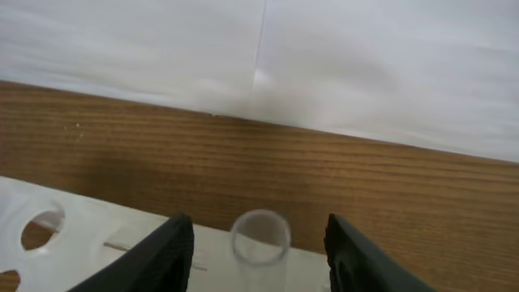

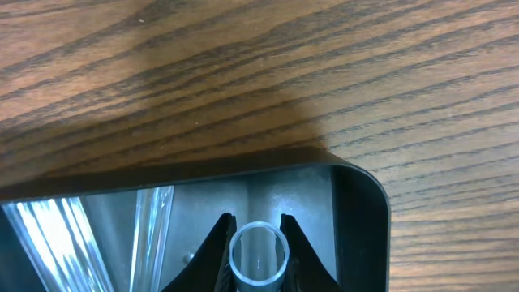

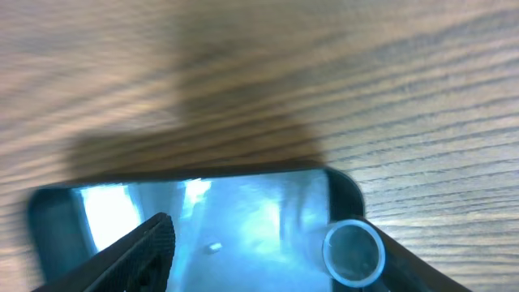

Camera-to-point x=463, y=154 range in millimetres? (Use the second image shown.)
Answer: roughly 134 mm
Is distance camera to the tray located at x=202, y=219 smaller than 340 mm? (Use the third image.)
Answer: yes
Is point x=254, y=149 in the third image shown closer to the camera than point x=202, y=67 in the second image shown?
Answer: no
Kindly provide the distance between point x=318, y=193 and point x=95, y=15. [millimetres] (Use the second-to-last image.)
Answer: roughly 136 mm
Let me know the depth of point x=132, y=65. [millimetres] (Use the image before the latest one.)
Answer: roughly 125 mm
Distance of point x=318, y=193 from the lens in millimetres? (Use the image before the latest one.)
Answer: roughly 138 mm
